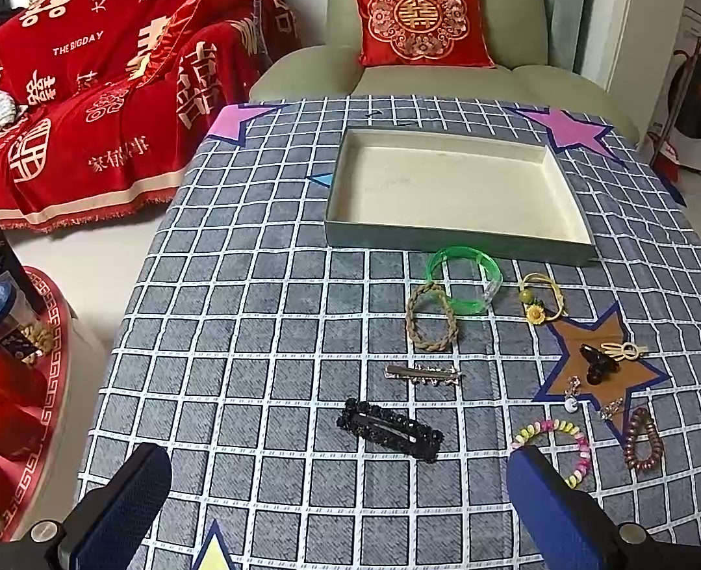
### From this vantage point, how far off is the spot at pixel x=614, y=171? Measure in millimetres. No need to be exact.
537

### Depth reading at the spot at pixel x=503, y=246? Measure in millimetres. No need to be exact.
392

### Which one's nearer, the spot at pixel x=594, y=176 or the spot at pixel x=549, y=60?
spot at pixel x=594, y=176

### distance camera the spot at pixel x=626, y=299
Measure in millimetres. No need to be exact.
370

